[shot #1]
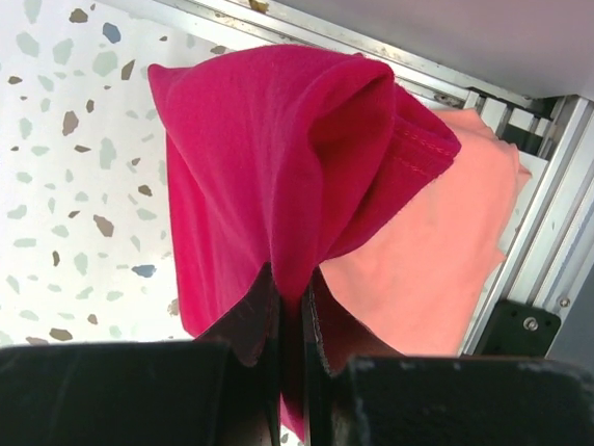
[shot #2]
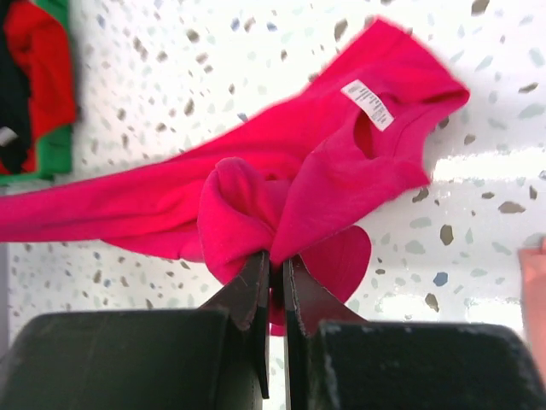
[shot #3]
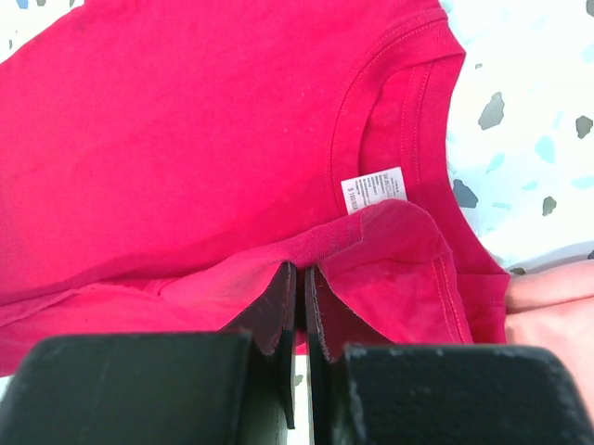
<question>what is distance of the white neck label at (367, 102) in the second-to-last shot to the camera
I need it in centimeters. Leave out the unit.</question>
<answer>31</answer>
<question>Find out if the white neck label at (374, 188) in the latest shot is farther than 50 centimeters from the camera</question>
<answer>No.</answer>
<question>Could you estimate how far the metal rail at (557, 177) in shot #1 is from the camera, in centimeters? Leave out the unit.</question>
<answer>38</answer>
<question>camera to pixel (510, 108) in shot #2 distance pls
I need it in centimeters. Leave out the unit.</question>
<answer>32</answer>
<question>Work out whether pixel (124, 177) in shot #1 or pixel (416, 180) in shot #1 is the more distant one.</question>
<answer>pixel (124, 177) in shot #1</answer>
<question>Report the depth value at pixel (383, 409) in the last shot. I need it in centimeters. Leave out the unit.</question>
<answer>3</answer>
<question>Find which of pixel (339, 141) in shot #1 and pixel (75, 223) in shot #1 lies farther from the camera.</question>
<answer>pixel (75, 223) in shot #1</answer>
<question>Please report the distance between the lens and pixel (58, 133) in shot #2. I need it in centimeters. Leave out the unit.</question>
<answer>56</answer>
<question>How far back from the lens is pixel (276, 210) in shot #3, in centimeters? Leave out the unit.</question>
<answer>29</answer>
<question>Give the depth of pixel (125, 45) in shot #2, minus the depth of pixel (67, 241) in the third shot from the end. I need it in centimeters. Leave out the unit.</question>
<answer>18</answer>
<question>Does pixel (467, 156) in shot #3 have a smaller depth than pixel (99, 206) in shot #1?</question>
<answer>Yes.</answer>
